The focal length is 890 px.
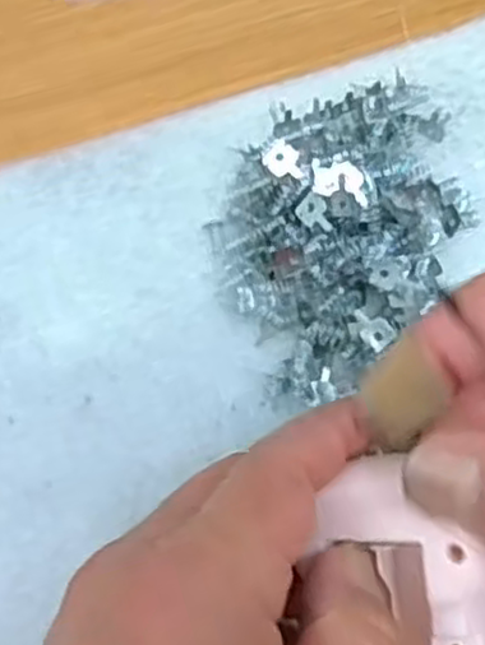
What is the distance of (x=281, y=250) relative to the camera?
0.288m

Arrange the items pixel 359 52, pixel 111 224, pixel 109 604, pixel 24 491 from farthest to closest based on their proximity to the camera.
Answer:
pixel 359 52 → pixel 111 224 → pixel 24 491 → pixel 109 604

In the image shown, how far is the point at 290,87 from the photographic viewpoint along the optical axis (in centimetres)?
32.1

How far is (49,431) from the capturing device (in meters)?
0.276

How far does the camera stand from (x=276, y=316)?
284mm

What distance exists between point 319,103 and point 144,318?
0.097 meters

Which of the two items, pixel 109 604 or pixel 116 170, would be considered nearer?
pixel 109 604

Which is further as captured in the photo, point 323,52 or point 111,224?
point 323,52

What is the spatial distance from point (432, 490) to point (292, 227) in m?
0.121

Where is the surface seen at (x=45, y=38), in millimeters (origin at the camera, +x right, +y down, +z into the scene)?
(-74, -107, 339)

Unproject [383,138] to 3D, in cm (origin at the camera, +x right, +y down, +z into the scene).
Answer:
(4.8, -6.2, 30.1)

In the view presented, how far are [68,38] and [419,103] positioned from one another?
0.439 ft

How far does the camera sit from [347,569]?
203 millimetres

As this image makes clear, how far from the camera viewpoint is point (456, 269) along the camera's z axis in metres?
0.296

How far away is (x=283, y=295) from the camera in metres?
0.285

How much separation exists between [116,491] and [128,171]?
4.38 inches

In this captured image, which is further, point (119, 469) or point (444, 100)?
point (444, 100)

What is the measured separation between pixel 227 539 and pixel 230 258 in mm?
132

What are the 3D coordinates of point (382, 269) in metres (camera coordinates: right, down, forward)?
(0.045, -0.017, 0.284)

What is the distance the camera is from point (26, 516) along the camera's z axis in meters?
0.265

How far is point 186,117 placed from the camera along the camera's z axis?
31.8 centimetres

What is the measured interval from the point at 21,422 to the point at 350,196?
126 millimetres

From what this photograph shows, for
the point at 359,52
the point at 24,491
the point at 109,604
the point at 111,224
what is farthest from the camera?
the point at 359,52
